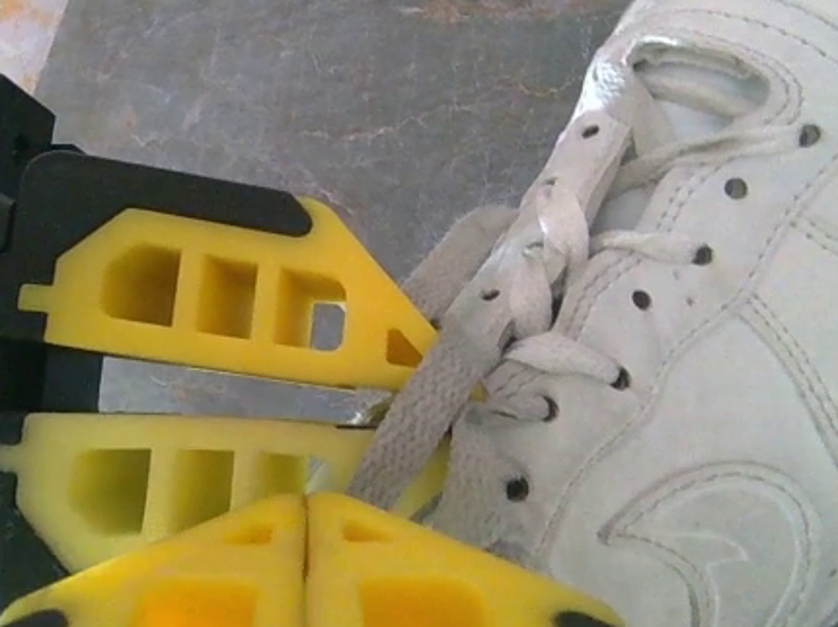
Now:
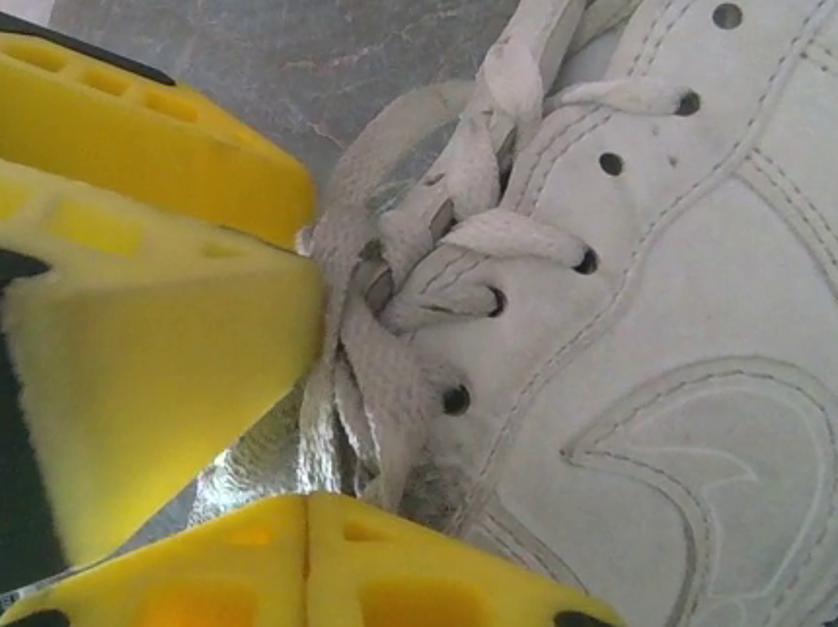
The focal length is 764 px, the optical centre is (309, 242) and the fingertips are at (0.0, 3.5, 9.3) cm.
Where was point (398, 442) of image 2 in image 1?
[475, 524]
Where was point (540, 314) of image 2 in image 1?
[584, 421]
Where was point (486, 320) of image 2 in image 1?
[542, 424]
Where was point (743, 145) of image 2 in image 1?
[745, 291]
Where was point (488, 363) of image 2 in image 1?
[543, 459]
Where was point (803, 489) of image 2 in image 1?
[783, 569]
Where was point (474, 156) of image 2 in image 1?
[532, 286]
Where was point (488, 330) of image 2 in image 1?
[543, 432]
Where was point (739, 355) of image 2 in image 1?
[738, 460]
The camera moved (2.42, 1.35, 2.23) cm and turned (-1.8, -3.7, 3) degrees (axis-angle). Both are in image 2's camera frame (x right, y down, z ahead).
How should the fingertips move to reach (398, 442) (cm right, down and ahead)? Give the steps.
In image 1: (475, 524)
Lens distortion: small
Corrected for the turn = (475, 524) rotated by (1.8, 3.7, -3) degrees = (539, 491)
Parallax in x = 539 - 398 = 141 px
Pixels from centre = 539 - 309 = 230 px
Depth = (focal length * move right - pixels from centre * move ahead) / parallax = (764 * 2.42 - 230 * 2.23) / 141 = (1848.88 - 512.9) / 141 = 1335.98 / 141 = 9.5 cm
Right of the camera = (x - centre x) * depth / focal length = (398 - 309) * 9.5 / 764 = 1.1 cm
Down from the camera = (y - centre y) * depth / focal length = (442 - 242) * 9.5 / 764 = 2.5 cm
Offset = (right, down, depth) - fingertips = (1.1, 2.5, 9.5) - (0.0, 3.5, 9.3) = (1.1, -1.0, 0.2) cm
Would the fingertips close on that exact spot? maybe
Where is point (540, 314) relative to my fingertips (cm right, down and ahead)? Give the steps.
In image 1: (584, 421)
Lens distortion: small
Corrected for the turn = (584, 421) rotated by (1.8, 3.7, -3) degrees = (648, 384)
Parallax in x = 648 - 540 = 108 px
Pixels from centre = 648 - 309 = 339 px
Depth = (focal length * move right - pixels from centre * move ahead) / parallax = (764 * 2.42 - 339 * 2.23) / 108 = (1848.88 - 755.97) / 108 = 1092.91 / 108 = 10.1 cm
Right of the camera = (x - centre x) * depth / focal length = (540 - 309) * 10.1 / 764 = 3.1 cm
Down from the camera = (y - centre y) * depth / focal length = (314 - 242) * 10.1 / 764 = 1.0 cm
Offset = (right, down, depth) - fingertips = (3.1, 1.0, 10.1) - (0.0, 3.5, 9.3) = (3.1, -2.5, 0.8) cm
Would the fingertips close on that exact spot? no
